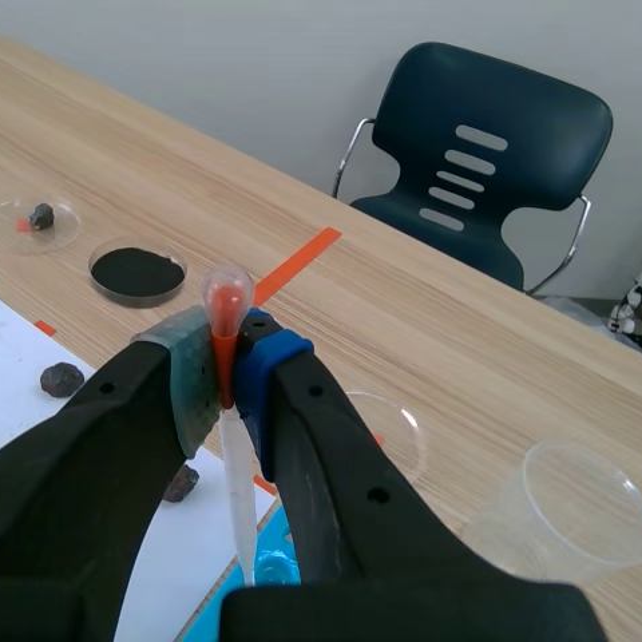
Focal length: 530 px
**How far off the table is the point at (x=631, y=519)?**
~8.4cm

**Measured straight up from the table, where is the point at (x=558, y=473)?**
~7.9cm

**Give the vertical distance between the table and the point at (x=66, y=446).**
~26.1cm

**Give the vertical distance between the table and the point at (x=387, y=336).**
~0.0cm

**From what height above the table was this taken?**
~32.7cm

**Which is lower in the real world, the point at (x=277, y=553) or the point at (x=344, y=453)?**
the point at (x=277, y=553)

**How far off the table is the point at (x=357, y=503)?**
~26.9cm

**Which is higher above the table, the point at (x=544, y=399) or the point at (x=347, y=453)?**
the point at (x=347, y=453)

